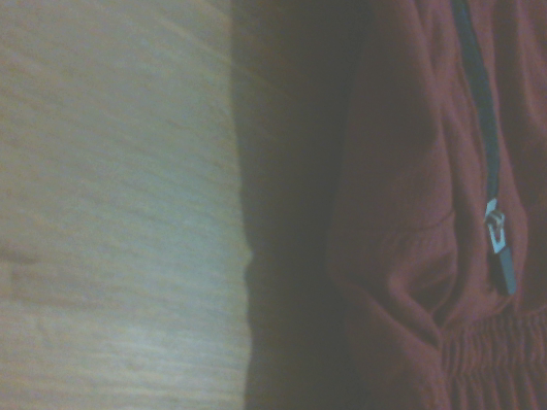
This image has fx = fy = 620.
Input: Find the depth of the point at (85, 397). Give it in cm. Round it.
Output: Approximately 9 cm.
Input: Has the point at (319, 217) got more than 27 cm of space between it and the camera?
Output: No.
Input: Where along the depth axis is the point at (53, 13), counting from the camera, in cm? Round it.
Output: Approximately 9 cm.
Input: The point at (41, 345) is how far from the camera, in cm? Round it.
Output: Approximately 9 cm.
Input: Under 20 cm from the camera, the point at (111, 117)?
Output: Yes.
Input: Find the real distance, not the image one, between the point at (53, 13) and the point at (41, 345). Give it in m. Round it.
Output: Approximately 0.05 m.
